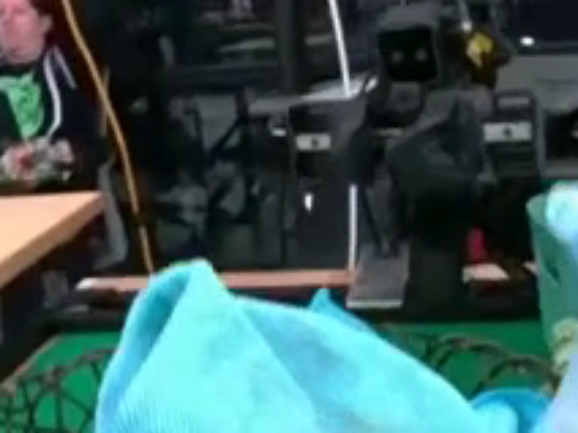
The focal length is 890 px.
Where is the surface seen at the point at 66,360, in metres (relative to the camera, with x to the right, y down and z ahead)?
(-0.186, 0.123, 0.748)

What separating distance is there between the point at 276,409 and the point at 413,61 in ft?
1.229

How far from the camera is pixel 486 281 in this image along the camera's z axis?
0.783 metres

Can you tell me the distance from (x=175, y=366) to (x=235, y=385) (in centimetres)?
2.1

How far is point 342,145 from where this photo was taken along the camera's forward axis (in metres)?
0.602

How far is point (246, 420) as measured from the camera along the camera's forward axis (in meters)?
0.284

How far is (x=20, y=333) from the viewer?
2.583 feet

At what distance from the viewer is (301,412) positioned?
0.310 m

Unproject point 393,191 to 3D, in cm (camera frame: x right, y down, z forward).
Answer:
(9.0, -1.9, 75.5)

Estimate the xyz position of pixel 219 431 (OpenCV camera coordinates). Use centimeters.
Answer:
(-2.2, 6.8, 27.5)

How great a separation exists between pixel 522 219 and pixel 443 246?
0.236 feet

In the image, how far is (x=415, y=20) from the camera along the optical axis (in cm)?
61.4

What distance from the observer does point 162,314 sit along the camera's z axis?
337 millimetres

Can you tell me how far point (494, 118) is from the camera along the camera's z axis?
587 millimetres

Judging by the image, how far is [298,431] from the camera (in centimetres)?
29.7
